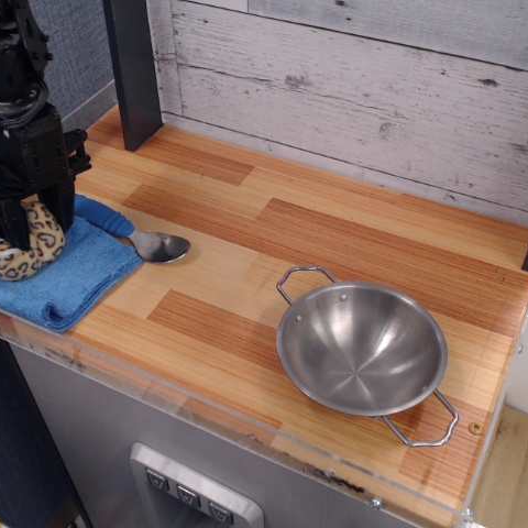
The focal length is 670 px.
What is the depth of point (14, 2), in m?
0.36
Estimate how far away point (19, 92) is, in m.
0.40
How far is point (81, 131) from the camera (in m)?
0.47
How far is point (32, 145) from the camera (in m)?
0.41
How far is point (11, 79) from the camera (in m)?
0.40
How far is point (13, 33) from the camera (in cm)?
40.4
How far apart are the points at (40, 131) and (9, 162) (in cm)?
3.8
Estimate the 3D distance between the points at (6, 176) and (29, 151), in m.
0.04
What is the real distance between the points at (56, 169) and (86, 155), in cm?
5.8
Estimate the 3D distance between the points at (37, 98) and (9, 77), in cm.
2.3
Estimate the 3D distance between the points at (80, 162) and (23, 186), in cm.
6.5
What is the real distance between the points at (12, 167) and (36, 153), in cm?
2.7
